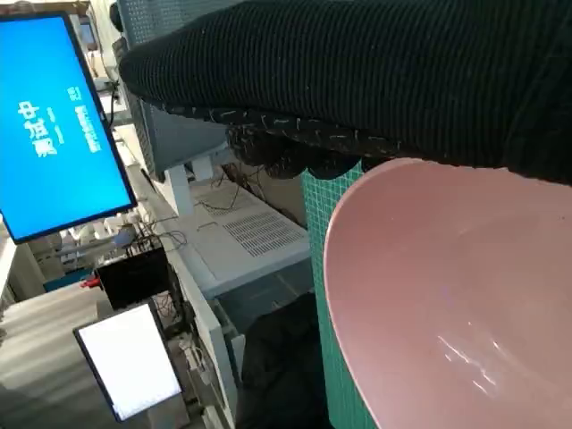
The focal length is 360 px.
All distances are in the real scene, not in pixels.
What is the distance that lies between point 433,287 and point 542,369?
57 millimetres

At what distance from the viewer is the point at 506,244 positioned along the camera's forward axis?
0.156 m

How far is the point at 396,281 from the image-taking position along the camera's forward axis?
7.09 inches

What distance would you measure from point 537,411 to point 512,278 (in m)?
0.059

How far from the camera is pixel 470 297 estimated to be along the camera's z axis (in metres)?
0.180

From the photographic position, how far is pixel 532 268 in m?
0.154

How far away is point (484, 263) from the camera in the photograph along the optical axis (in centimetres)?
16.7

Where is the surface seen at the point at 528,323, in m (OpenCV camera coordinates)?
(0.112, 0.051, 0.165)

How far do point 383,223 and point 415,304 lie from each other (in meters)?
0.057

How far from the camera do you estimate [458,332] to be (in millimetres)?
187

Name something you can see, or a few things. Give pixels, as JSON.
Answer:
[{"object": "glove", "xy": [375, 81]}]

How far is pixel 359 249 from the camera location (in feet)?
0.554

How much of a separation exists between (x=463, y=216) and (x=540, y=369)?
8.1 centimetres

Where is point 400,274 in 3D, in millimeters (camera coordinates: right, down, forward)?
(57, 30, 178)

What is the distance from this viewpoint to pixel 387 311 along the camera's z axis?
187 millimetres
